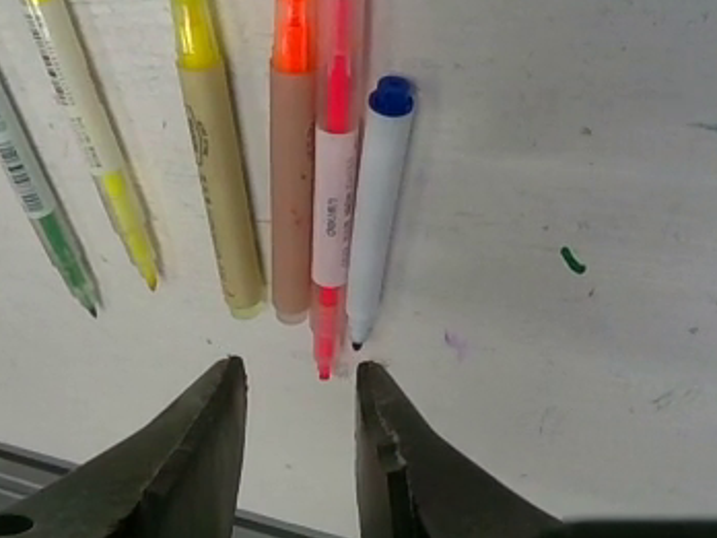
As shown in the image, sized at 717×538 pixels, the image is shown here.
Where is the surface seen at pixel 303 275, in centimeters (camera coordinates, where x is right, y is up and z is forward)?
(-1.5, -0.2, 21.9)

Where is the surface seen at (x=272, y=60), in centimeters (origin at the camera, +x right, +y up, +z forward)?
(-1.9, 4.5, 17.6)

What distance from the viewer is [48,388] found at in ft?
1.108

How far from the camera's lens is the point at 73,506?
8.1 cm

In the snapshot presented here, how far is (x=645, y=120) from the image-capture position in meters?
0.161

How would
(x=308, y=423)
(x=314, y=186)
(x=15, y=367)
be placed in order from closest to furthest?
(x=314, y=186) → (x=308, y=423) → (x=15, y=367)

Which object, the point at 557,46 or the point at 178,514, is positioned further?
the point at 557,46

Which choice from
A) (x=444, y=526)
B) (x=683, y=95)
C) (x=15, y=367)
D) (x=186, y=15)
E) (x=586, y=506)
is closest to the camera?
(x=444, y=526)

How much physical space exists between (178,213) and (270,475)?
0.125 meters

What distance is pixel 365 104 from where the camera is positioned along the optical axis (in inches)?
7.19

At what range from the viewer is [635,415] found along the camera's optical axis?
214 millimetres

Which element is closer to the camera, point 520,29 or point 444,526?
point 444,526

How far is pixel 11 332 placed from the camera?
318mm

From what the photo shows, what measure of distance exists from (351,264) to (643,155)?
3.12 inches

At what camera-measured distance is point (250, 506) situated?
13.17 inches

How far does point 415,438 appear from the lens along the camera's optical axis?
105mm

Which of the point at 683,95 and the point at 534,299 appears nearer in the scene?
the point at 683,95

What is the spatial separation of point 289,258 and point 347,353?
4.4 centimetres

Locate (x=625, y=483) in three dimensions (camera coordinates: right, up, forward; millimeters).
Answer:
(77, -62, 233)

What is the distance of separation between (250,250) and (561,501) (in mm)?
124

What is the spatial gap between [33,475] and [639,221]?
1.150 ft

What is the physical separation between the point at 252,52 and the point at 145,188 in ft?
0.209

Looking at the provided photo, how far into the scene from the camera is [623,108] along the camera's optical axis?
0.530 ft
